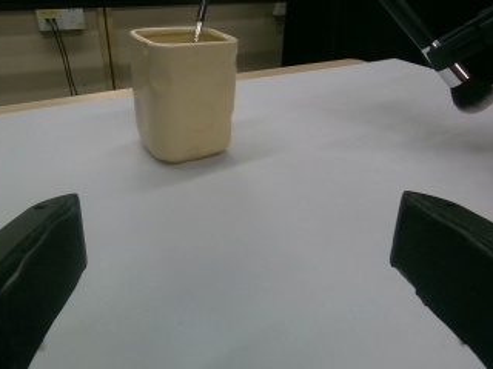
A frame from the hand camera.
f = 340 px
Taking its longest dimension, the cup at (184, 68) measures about 13.3 centimeters.
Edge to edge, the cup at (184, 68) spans 9.1 centimeters.
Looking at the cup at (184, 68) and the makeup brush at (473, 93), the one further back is the makeup brush.
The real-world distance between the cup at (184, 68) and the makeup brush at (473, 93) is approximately 27.6 centimeters.
